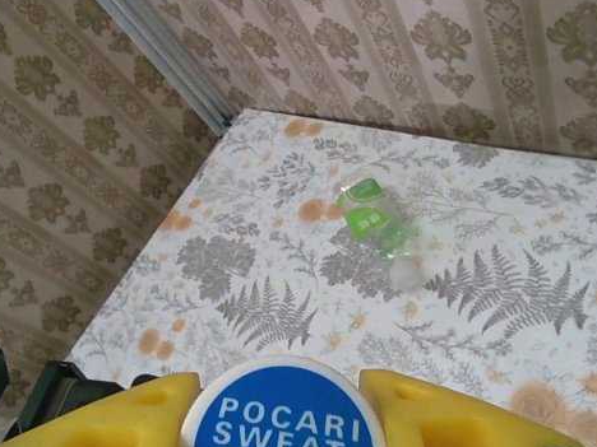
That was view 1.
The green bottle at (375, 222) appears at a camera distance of 22.7 inches.
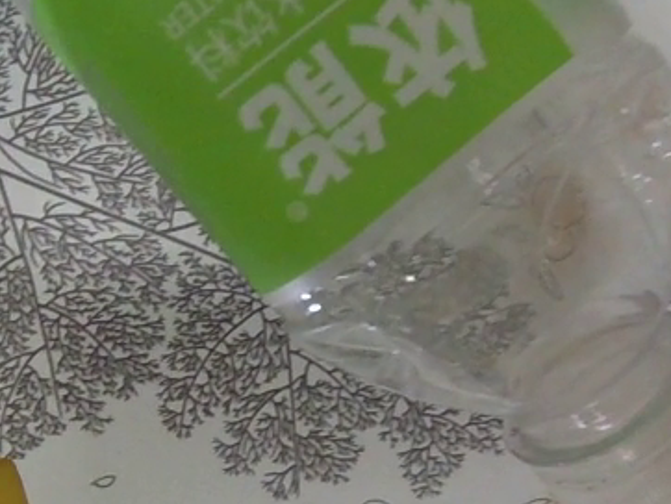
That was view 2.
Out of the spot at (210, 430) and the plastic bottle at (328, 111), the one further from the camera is the spot at (210, 430).
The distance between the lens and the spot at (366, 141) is 3.0 inches.
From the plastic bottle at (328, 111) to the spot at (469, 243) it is 0.8 inches.
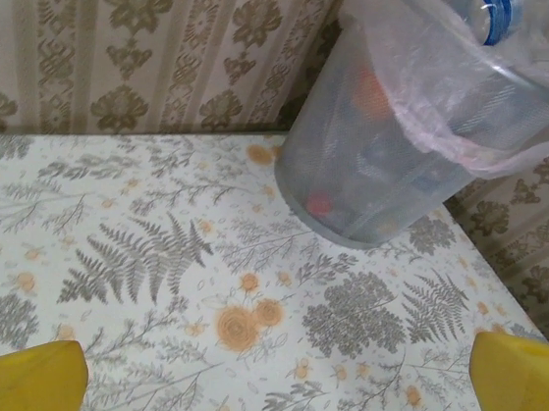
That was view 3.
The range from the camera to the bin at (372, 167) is 16.3 inches.
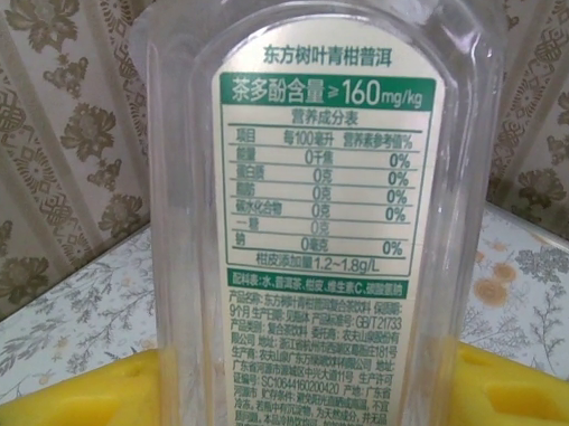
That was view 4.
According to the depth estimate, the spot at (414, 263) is 2.9 inches from the camera.
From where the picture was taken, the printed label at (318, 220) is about 2.9 inches away.
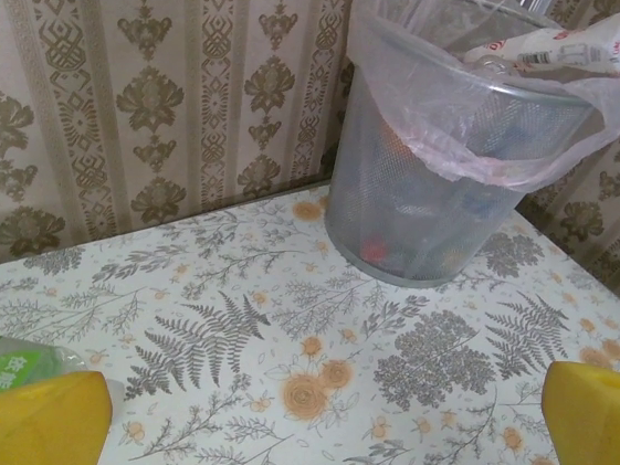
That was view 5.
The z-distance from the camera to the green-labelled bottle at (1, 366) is 13.0 inches.
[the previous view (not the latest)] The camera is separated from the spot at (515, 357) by 18.8 inches.
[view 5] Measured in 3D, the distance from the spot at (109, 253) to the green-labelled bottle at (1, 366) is 7.1 inches.
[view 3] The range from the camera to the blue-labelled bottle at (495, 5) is 14.3 inches.
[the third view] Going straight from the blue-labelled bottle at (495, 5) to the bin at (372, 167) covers 7.3 inches.
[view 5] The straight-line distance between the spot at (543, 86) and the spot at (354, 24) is 7.0 inches.
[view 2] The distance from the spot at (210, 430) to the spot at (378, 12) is 3.5 inches.
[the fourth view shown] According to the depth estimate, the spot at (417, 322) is 3.0 inches from the camera.
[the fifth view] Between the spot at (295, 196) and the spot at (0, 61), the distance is 14.6 inches.
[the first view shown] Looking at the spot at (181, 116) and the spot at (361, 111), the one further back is the spot at (181, 116).
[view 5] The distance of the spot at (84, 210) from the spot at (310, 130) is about 12.0 inches.
